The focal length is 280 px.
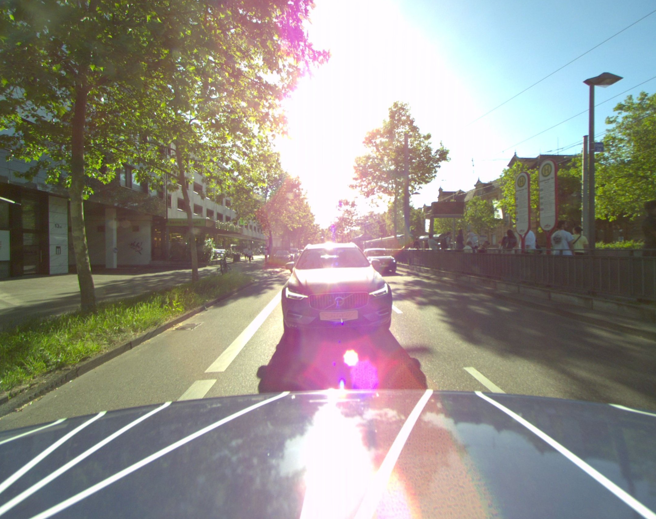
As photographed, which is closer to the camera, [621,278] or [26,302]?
[621,278]

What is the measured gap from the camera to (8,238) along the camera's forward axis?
43.9 feet

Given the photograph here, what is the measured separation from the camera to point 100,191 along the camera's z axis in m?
16.9

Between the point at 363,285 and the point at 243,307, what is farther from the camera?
the point at 243,307

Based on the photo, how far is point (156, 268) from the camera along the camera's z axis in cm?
2158

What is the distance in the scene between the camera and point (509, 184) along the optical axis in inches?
908

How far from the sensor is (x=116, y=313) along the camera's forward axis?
604 cm

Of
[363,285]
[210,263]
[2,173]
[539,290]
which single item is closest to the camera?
[363,285]

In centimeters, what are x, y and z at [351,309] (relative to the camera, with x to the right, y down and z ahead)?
(38, 77, 435)

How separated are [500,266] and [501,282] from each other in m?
0.47

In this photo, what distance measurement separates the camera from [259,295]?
10256 mm

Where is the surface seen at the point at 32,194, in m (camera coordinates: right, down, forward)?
(-15.06, -3.35, 14.60)

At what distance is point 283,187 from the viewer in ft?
85.1

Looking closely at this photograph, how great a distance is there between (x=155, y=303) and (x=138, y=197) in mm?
17431

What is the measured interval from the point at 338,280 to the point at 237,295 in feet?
20.9

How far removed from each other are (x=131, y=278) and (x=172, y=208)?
1682 centimetres

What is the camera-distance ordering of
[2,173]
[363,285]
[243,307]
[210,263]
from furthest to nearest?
[210,263]
[2,173]
[243,307]
[363,285]

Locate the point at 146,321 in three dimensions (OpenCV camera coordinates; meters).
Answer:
(-3.75, 1.26, 5.95)

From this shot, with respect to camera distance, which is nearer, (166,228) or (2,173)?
(2,173)

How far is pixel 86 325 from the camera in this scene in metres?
5.30

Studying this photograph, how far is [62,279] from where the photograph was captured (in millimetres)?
14263

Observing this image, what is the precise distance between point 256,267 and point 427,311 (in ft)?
64.0

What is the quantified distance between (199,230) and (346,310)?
2899 cm
